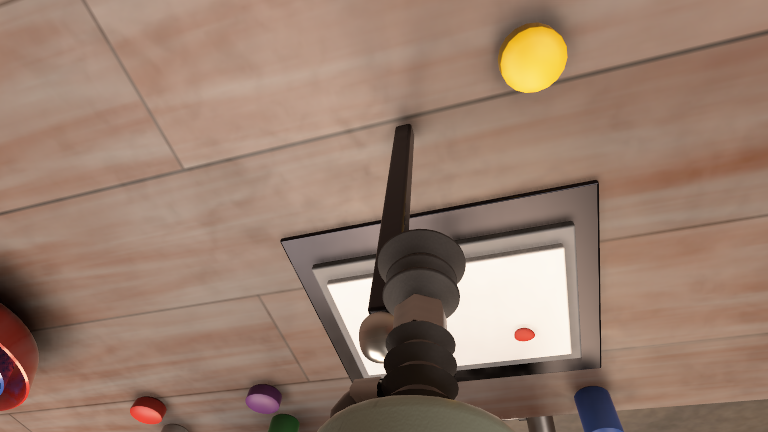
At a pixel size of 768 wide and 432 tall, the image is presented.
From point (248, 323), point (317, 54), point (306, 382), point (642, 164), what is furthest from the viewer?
point (306, 382)

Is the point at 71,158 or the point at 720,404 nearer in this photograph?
the point at 71,158

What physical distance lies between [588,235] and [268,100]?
267mm

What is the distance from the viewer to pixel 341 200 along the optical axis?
352 millimetres

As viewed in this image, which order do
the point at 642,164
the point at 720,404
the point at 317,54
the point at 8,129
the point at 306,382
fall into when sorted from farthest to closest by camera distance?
the point at 720,404
the point at 306,382
the point at 8,129
the point at 642,164
the point at 317,54

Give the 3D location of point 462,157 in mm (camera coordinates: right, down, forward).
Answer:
(58, -43, 322)

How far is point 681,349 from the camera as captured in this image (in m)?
0.416

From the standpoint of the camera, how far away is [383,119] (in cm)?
31.1

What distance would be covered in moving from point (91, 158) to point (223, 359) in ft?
0.829

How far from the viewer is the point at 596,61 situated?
0.277m

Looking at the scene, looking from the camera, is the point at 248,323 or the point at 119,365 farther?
the point at 119,365

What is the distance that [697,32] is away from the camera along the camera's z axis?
26.3 cm

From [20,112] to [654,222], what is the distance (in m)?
0.497

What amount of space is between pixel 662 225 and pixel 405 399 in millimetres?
349

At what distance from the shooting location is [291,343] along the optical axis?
0.459m

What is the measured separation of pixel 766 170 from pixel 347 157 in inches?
11.85

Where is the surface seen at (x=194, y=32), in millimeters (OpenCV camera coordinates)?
(-125, -122, 287)

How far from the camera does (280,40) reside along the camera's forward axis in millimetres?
286

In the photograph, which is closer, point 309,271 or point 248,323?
point 309,271

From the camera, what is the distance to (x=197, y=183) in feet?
1.163

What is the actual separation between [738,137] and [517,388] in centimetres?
31.2

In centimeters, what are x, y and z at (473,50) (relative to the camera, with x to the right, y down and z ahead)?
(5.8, -10.7, 27.9)

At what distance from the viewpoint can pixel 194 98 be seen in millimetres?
313
